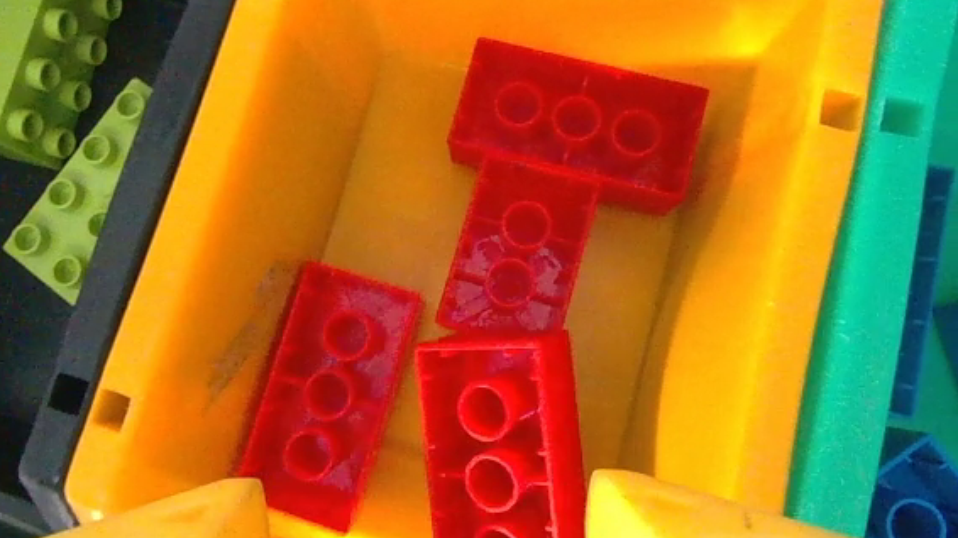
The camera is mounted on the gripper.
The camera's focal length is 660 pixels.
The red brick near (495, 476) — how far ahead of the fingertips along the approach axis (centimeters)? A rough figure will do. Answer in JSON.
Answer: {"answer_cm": 5}
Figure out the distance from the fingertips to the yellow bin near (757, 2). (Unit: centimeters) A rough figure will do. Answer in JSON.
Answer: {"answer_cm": 12}
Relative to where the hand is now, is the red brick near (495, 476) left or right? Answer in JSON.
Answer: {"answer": "right"}
